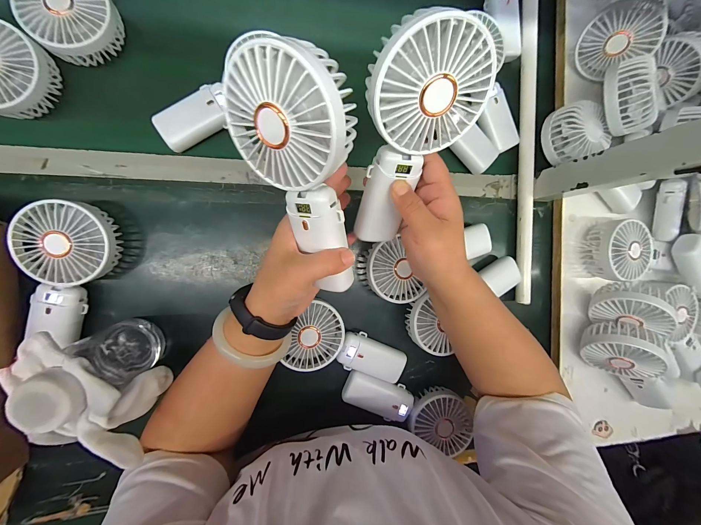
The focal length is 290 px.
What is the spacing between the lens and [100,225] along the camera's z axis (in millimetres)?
305

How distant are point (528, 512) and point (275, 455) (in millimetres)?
205

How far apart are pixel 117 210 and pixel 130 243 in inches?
1.57

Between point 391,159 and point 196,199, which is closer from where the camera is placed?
point 391,159

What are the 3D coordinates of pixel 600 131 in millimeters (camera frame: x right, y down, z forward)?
(328, -172, 386)

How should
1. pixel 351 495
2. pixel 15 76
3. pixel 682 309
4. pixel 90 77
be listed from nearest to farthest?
pixel 351 495 → pixel 15 76 → pixel 90 77 → pixel 682 309

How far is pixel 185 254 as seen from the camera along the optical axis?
1.184ft

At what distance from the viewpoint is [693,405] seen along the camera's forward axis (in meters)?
0.504

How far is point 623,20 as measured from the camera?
371 millimetres

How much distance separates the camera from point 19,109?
1.022ft

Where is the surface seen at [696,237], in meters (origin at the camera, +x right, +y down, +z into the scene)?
(0.482, -0.035, 0.410)

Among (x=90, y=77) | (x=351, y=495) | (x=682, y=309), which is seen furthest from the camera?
(x=682, y=309)

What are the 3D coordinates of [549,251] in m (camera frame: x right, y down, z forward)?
(0.309, -0.017, 0.457)

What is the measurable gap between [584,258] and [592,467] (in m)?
0.300

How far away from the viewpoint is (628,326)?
0.391 m

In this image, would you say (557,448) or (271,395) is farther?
(271,395)

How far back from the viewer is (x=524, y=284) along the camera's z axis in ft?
1.414

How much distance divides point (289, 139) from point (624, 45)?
477mm

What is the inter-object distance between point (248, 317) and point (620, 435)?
23.94 inches

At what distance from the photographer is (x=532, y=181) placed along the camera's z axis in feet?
1.388

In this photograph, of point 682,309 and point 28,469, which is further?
point 682,309

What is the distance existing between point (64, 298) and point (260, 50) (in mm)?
333

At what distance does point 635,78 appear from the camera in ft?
1.144
